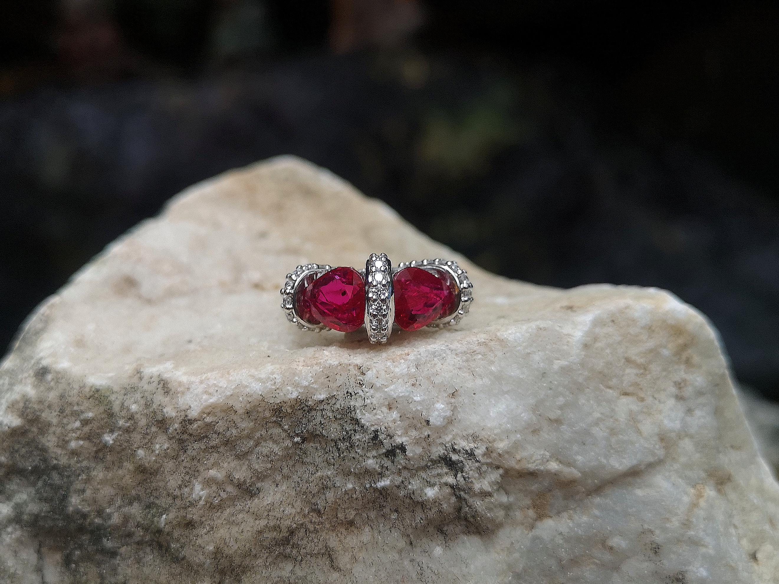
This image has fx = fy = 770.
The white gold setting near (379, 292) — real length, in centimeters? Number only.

1.9

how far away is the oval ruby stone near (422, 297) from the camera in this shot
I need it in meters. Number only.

0.077

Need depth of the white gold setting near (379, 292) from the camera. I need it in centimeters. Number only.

7.4

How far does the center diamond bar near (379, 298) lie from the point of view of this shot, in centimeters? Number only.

7.3

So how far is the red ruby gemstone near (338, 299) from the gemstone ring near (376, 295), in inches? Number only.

0.2

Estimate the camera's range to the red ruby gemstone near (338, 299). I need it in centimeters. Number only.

7.6

